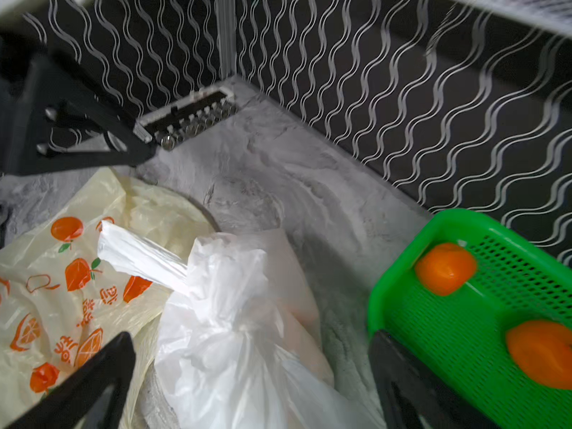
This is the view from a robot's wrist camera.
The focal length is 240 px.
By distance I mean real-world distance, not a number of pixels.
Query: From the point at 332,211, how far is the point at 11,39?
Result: 44.5cm.
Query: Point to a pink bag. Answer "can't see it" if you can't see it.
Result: can't see it
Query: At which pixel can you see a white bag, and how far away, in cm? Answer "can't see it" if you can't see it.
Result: 238,334, 18.2cm
